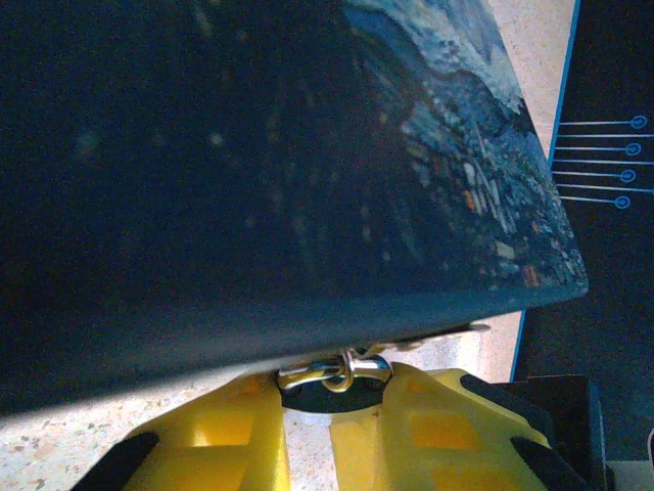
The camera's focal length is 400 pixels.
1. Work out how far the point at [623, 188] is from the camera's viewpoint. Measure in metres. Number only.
0.553
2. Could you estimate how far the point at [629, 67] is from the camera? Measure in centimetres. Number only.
54.9
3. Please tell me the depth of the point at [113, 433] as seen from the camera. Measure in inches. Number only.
5.6
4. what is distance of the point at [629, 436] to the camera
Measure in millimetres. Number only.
547
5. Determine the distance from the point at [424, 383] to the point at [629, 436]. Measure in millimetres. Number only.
661
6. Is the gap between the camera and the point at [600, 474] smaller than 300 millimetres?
yes
